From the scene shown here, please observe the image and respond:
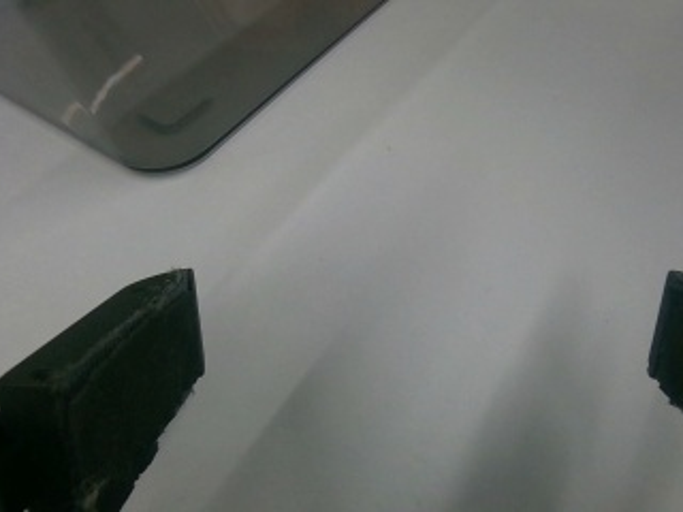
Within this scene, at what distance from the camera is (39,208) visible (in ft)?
0.545

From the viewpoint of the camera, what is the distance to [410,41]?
20.1cm

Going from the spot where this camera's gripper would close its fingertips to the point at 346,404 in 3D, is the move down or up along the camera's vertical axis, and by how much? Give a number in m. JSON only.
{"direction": "down", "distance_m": 0.031}

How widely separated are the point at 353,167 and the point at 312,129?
25mm

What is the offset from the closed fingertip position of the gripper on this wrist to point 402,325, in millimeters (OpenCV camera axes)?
(-3, 12, 20)

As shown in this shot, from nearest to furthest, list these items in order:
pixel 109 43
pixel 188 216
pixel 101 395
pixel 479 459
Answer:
pixel 101 395 → pixel 479 459 → pixel 188 216 → pixel 109 43

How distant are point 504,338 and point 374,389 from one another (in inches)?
1.55

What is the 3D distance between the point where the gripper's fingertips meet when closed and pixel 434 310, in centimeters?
2.4

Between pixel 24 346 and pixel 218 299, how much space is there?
5.5cm

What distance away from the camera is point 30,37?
0.721 ft

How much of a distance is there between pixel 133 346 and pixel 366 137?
123 mm

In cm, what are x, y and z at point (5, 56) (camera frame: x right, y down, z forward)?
(-14.4, -8.6, 21.3)

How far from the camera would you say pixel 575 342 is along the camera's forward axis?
12.5 cm

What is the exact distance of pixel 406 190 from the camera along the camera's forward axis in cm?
15.8

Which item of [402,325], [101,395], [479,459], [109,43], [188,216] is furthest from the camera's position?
[109,43]

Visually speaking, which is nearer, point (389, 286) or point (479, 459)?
point (479, 459)

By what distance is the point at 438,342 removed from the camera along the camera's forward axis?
5.07 inches

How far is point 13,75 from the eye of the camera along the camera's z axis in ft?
0.673

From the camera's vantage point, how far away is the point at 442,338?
0.129 m

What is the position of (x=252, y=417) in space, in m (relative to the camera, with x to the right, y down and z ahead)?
(-0.023, 0.042, 0.123)

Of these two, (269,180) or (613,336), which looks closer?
(613,336)

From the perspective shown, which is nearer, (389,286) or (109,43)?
(389,286)

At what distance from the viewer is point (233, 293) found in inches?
5.61

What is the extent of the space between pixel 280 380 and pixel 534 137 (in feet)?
0.406

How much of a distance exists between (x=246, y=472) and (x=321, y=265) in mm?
60

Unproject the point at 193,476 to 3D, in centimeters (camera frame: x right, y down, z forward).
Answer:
(-3.6, 5.4, 11.7)

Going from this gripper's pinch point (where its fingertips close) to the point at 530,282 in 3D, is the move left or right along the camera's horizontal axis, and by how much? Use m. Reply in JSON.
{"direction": "right", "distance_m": 0.037}
